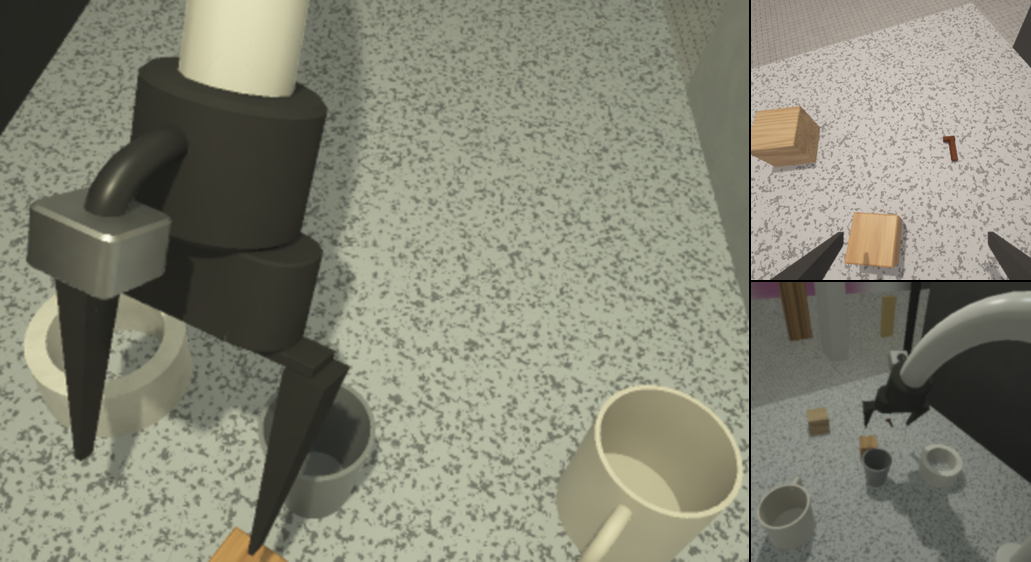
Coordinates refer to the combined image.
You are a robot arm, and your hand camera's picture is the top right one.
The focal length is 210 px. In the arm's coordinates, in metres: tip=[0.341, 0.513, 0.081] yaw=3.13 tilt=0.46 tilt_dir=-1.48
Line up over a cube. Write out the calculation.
Cube: at (784, 137)
Spot straight below the gripper: (919, 240)
Error right in the picture ≈ -0.153 m
Error up in the picture ≈ 0.107 m
Picture right, in the arm's axes = (cos(yaw), sin(yaw)) = (cos(3.13), sin(3.13)) = (-1.000, 0.012)
Picture up, in the arm's axes = (-sin(yaw), cos(yaw)) = (-0.012, -1.000)
Move = error right · picture right + error up · picture up = -0.153 · (-1.000, 0.012) + 0.107 · (-0.012, -1.000) = (0.152, -0.109) m
Goal = tip + move = (0.341, 0.513) + (0.152, -0.109) = (0.493, 0.404) m
Length of the move = √(0.152² + (-0.109)²) = 0.187 m
Lined up before moving (within 0.02 m)? 0.187 ≥ 0.02, so no
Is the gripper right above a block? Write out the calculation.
Block: at (874, 240)
Spot straight below the gripper: (919, 240)
Error right in the picture ≈ -0.042 m
Error up in the picture ≈ 0.000 m
Picture right, in the arm's axes = (cos(yaw), sin(yaw)) = (cos(3.13), sin(3.13)) = (-1.000, 0.012)
Picture up, in the arm's axes = (-sin(yaw), cos(yaw)) = (-0.012, -1.000)
Move = error right · picture right + error up · picture up = -0.042 · (-1.000, 0.012) + 0.000 · (-0.012, -1.000) = (0.042, -0.001) m
Goal = tip + move = (0.341, 0.513) + (0.042, -0.001) = (0.383, 0.512) m
Length of the move = √(0.042² + (-0.001)²) = 0.042 m
Lined up (within 0.02 m)? 0.042 ≥ 0.02, so no
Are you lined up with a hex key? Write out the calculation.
Hex key: at (951, 147)
Spot straight below the gripper: (919, 240)
Error right in the picture ≈ 0.044 m
Error up in the picture ≈ 0.111 m
Picture right, in the arm's axes = (cos(yaw), sin(yaw)) = (cos(3.13), sin(3.13)) = (-1.000, 0.012)
Picture up, in the arm's axes = (-sin(yaw), cos(yaw)) = (-0.012, -1.000)
Move = error right · picture right + error up · picture up = 0.044 · (-1.000, 0.012) + 0.111 · (-0.012, -1.000) = (-0.045, -0.110) m
Goal = tip + move = (0.341, 0.513) + (-0.045, -0.110) = (0.296, 0.403) m
Length of the move = √((-0.045)² + (-0.110)²) = 0.119 m
Lined up (within 0.02 m)? 0.119 ≥ 0.02, so no
